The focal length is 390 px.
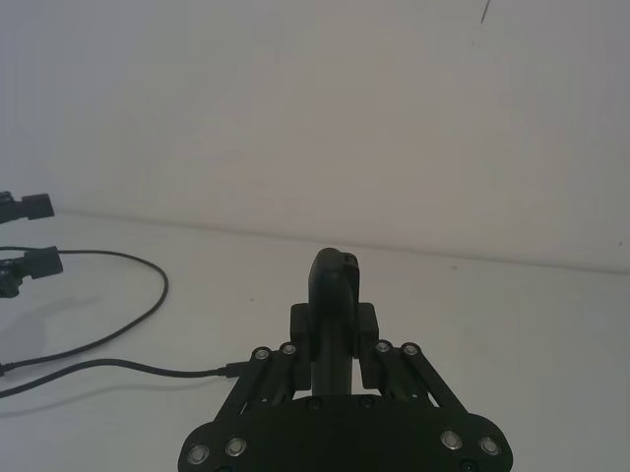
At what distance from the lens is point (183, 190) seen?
2.062 ft

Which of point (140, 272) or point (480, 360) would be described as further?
point (140, 272)

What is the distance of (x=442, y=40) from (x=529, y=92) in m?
0.12

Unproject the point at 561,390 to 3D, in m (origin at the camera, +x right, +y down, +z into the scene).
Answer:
(0.230, 0.146, 0.359)

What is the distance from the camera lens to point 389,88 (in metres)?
0.49

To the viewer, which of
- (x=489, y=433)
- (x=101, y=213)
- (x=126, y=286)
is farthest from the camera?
(x=101, y=213)

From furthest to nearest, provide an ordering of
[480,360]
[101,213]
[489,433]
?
[101,213] → [480,360] → [489,433]

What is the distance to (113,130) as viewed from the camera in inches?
23.48

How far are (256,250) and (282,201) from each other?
0.295ft

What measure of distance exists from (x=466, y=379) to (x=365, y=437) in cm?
30.8

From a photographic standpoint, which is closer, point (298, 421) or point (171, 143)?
point (298, 421)

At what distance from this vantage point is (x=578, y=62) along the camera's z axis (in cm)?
45.2

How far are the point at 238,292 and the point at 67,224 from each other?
0.34 metres

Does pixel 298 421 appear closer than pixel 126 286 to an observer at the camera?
Yes

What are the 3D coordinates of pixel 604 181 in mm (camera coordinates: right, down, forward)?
(381, -72, 507)

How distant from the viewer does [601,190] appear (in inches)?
20.18

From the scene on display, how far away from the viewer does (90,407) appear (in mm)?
327

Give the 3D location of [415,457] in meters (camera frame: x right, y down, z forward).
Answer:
(0.024, 0.054, 0.093)

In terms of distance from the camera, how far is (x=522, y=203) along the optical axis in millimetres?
539

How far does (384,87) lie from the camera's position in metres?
0.49

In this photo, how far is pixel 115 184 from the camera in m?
0.65

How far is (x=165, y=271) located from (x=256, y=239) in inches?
5.63

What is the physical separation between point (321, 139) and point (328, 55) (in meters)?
0.11
